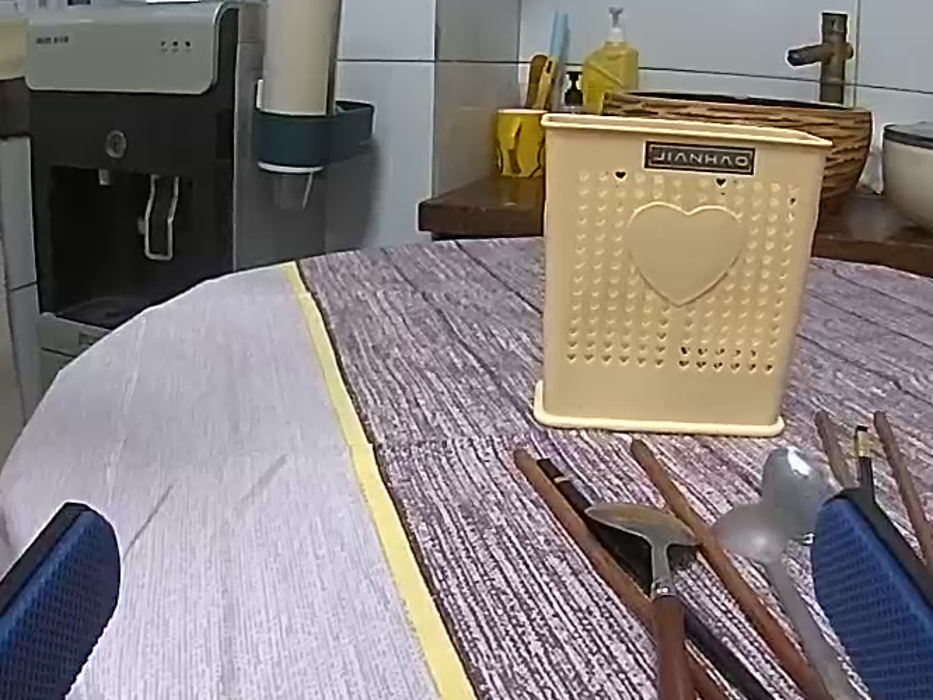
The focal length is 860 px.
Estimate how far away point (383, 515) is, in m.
0.341
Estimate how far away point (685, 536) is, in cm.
32.4
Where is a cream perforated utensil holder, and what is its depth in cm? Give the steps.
Position in the image: (681, 230)
Opposite edges: (547, 270), (803, 281)
Apparent size = √((803 - 547)² + (281 - 270)²) = 256 px
Real size ≈ 12.9 cm
Depth = focal length · real size / apparent size = 860 · 12.9 / 256 = 43.3 cm
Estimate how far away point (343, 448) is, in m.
0.402
